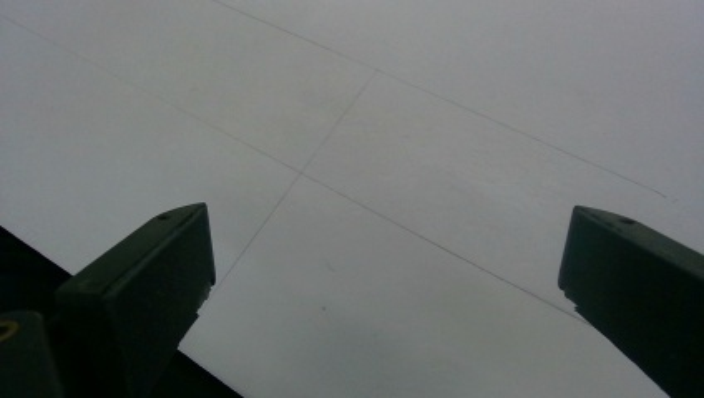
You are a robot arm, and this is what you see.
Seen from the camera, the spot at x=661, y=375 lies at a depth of 2.6 in.
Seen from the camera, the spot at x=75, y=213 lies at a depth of 7.8 in.
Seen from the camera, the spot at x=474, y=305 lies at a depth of 7.1 in.
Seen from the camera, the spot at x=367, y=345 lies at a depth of 6.7 in.
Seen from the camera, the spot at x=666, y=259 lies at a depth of 2.6 in.
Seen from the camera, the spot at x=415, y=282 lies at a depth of 7.2 in.
